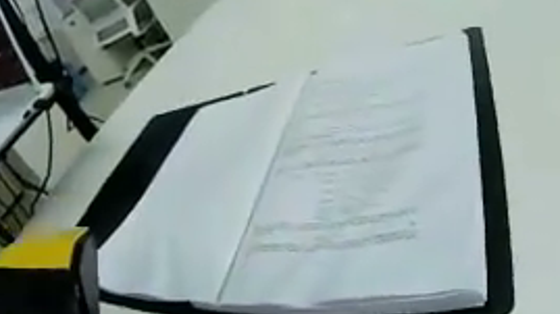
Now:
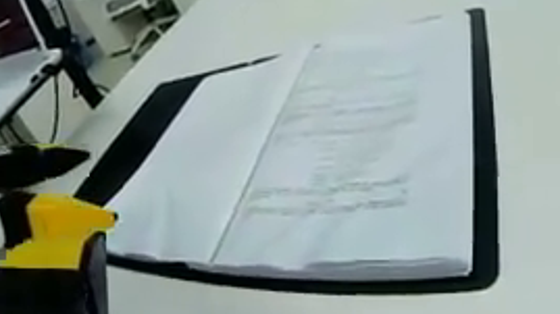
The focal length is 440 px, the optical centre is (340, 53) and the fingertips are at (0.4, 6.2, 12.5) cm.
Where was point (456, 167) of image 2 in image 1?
[465, 194]
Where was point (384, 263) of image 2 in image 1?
[396, 297]
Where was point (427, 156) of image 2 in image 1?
[435, 184]
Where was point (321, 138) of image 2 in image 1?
[324, 169]
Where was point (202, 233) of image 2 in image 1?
[207, 271]
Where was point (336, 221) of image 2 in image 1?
[344, 256]
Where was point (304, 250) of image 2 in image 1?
[313, 287]
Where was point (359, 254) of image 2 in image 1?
[370, 290]
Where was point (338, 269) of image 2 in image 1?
[348, 305]
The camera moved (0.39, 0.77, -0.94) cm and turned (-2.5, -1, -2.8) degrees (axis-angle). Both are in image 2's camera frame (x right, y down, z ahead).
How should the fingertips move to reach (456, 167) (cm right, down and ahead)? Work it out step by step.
In image 1: (465, 194)
Lens distortion: too large to triangulate
Estimated depth ≈ 28.3 cm
Right of the camera ≈ 7.9 cm
Down from the camera ≈ 7.7 cm
Offset = (right, down, depth) − fingertips = (7.9, 7.7, 28.3) − (0.4, 6.2, 12.5) = (7.5, 1.5, 15.8) cm
Between the fingers? no
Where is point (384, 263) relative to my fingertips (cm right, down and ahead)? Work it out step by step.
In image 1: (396, 297)
Lens distortion: too large to triangulate
Estimated depth ≈ 23.9 cm
Right of the camera ≈ 2.6 cm
Down from the camera ≈ 12.5 cm
Offset = (right, down, depth) − fingertips = (2.6, 12.5, 23.9) − (0.4, 6.2, 12.5) = (2.2, 6.3, 11.4) cm
Between the fingers? no
